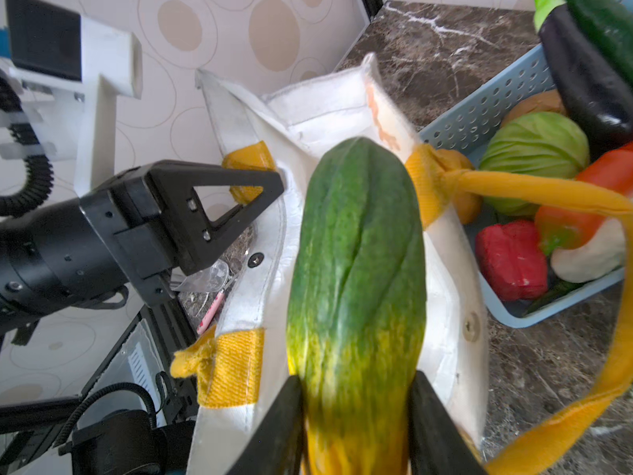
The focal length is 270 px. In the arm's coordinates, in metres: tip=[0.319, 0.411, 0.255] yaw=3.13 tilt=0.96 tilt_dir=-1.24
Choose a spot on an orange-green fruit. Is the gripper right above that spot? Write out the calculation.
Orange-green fruit: pixel (355, 330)
Spot straight below the gripper: (353, 386)
Gap right in the image: about 0.014 m
Gap up in the image: about 0.015 m
Image right, in the arm's axes = (cos(yaw), sin(yaw)) = (cos(3.13), sin(3.13)) = (-1.000, 0.012)
Image up, in the arm's axes = (-sin(yaw), cos(yaw)) = (-0.012, -1.000)
Move = gap right * image right + gap up * image up = 0.014 * (-1.000, 0.012) + 0.015 * (-0.012, -1.000) = (-0.014, -0.015) m
New position = tip + move = (0.319, 0.411) + (-0.014, -0.015) = (0.305, 0.396) m
Distance to move = sqrt((-0.014)^2 + (-0.015)^2) = 0.021 m
Lined up (within 0.02 m)? 0.021 >= 0.02, so no
